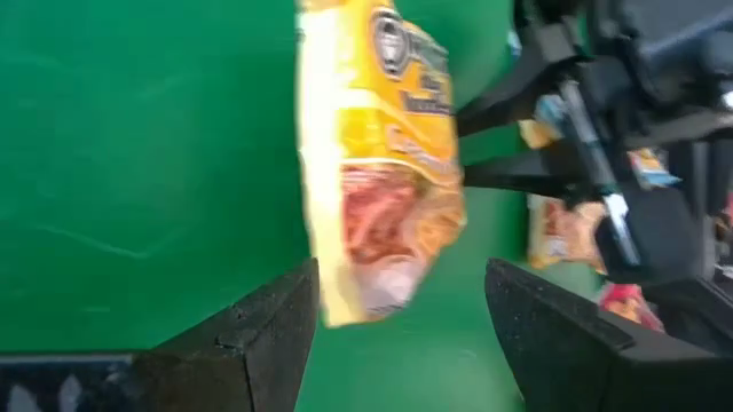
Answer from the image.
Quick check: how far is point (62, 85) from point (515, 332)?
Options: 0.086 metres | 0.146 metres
0.146 metres
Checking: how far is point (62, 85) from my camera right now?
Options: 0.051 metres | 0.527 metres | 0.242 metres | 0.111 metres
0.111 metres
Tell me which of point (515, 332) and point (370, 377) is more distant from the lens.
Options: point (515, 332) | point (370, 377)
point (370, 377)
